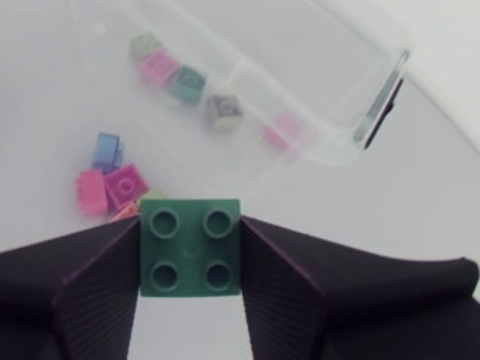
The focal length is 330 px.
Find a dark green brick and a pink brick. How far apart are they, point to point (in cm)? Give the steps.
Dark green brick: pixel (190, 228), depth ≈ 9.5 cm
Pink brick: pixel (89, 182), depth ≈ 25.9 cm
Offset in the image plane ≈ 8.5 cm
Depth offset = 25.9 − 9.5 = 16.4 cm
Total distance = √(offset in the image plane² + depth offset²) = √(8.5² + 16.4²) = 18.5 cm
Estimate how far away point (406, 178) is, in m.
0.377
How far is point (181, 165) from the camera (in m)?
0.318
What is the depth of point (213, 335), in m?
0.241
